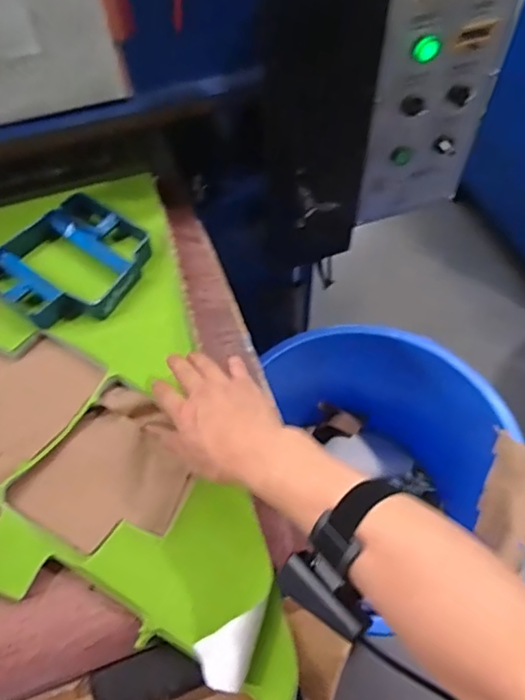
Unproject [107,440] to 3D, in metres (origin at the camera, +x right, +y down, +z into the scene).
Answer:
(-0.166, 0.096, 0.576)

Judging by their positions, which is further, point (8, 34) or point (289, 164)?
point (289, 164)

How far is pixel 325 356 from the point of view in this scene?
1160mm

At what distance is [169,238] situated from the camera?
730mm

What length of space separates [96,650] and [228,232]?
0.632 m

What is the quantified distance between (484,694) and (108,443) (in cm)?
40.9

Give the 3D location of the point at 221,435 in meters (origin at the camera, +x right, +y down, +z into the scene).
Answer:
(-0.034, 0.070, 0.447)

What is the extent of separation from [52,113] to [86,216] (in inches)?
5.49

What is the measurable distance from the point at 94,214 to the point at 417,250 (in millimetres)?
1489

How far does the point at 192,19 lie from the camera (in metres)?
0.643

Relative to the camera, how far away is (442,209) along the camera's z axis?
1.930m

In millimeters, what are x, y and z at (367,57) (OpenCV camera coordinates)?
(128, -359, 643)

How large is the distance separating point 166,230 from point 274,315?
373 mm

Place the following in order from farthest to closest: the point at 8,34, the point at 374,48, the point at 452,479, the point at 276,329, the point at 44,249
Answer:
the point at 452,479 > the point at 276,329 > the point at 44,249 > the point at 374,48 > the point at 8,34

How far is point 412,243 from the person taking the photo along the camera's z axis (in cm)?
198.1

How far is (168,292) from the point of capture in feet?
2.242

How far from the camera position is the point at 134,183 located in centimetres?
78.2

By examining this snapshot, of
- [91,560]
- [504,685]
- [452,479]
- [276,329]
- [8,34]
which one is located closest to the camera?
[504,685]

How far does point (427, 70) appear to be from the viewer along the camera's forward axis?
672 mm

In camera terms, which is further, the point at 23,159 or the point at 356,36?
the point at 23,159

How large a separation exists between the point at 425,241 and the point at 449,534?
178.3 cm

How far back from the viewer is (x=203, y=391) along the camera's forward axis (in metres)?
0.493

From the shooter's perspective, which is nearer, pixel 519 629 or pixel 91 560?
pixel 519 629
